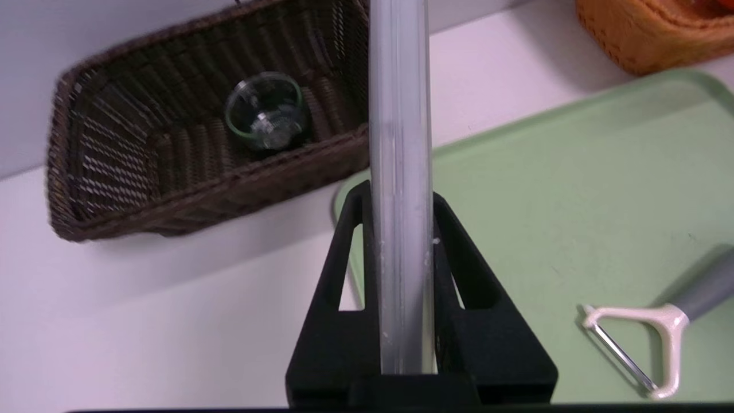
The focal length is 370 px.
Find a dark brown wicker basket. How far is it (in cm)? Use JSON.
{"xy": [153, 172], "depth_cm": 38.9}
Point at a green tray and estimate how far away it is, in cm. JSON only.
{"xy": [587, 191], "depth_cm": 32.3}
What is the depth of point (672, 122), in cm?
33.8
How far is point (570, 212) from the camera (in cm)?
31.7
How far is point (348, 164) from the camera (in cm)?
32.8
